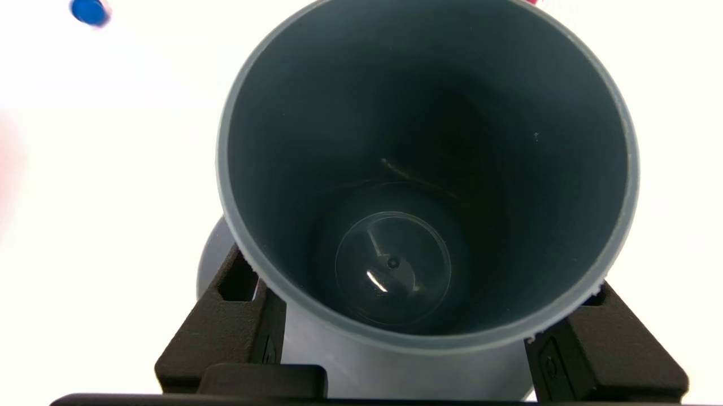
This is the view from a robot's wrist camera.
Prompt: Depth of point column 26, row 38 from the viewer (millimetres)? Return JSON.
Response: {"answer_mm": 213}

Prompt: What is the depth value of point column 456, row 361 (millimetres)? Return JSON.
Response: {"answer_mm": 157}

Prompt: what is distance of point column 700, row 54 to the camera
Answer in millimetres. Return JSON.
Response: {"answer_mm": 178}

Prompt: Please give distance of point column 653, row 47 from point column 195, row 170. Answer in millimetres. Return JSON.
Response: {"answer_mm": 239}

